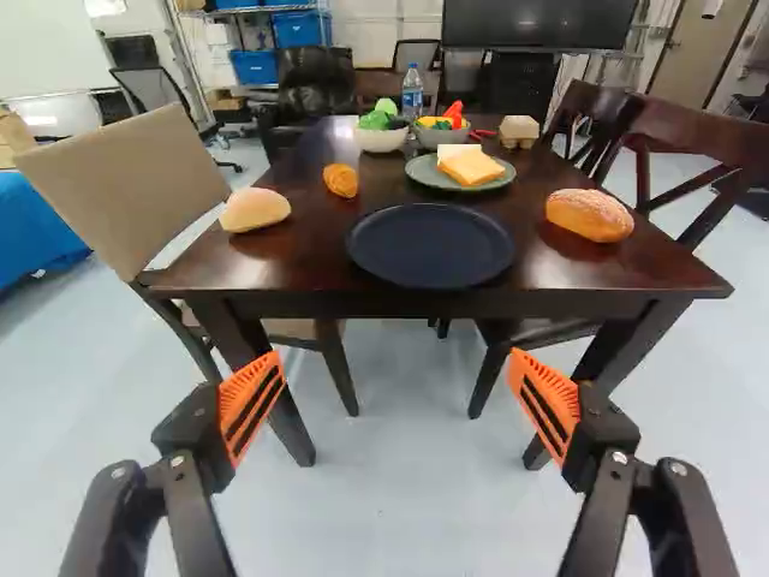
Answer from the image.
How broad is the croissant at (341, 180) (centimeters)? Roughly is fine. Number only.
7

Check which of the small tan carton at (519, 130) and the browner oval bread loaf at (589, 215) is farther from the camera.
small tan carton

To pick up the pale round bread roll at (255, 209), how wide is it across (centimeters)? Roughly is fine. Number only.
7

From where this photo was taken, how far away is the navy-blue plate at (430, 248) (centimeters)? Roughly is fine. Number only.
44

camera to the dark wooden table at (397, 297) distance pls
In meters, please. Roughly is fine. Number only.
0.38

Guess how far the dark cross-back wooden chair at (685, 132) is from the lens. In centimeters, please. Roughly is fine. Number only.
64

